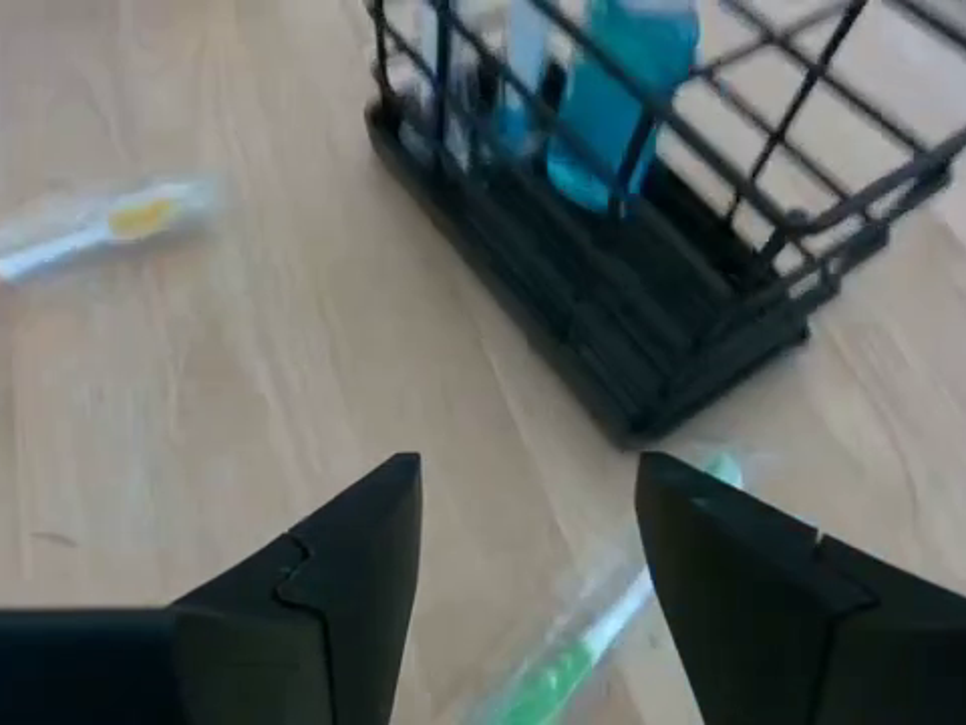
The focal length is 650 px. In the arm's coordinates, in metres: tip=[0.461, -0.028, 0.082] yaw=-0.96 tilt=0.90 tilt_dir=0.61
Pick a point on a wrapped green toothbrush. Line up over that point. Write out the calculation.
Wrapped green toothbrush: pixel (580, 643)
Going straight down, the gripper lands at: (501, 582)
Offset right in the picture ≈ 0.020 m
Offset up in the picture ≈ -0.015 m
Picture right, in the arm's axes = (cos(yaw), sin(yaw)) = (cos(-0.96), sin(-0.96)) = (0.574, -0.819)
Picture up, in the arm's axes = (-sin(yaw), cos(yaw)) = (0.819, 0.574)
Move = offset right * picture right + offset up * picture up = 0.020 * (0.574, -0.819) + (-0.015) * (0.819, 0.574) = (-0.001, -0.025) m
New position = tip + move = (0.461, -0.028) + (-0.001, -0.025) = (0.460, -0.053) m
Length of the move = sqrt((-0.001)^2 + (-0.025)^2) = 0.025 m
Lined up to begin with (within 0.02 m)? 0.025 >= 0.02, so no
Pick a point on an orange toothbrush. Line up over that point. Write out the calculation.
Orange toothbrush: pixel (1, 272)
Going straight down, the gripper lands at: (501, 582)
Offset right in the picture ≈ -0.163 m
Offset up in the picture ≈ 0.092 m
Picture right, in the arm's axes = (cos(yaw), sin(yaw)) = (cos(-0.96), sin(-0.96)) = (0.574, -0.819)
Picture up, in the arm's axes = (-sin(yaw), cos(yaw)) = (0.819, 0.574)
Move = offset right * picture right + offset up * picture up = -0.163 * (0.574, -0.819) + 0.092 * (0.819, 0.574) = (-0.018, 0.186) m
New position = tip + move = (0.461, -0.028) + (-0.018, 0.186) = (0.443, 0.158) m
Length of the move = sqrt((-0.018)^2 + 0.186^2) = 0.187 m
Lined up to begin with (within 0.02 m)? 0.187 >= 0.02, so no
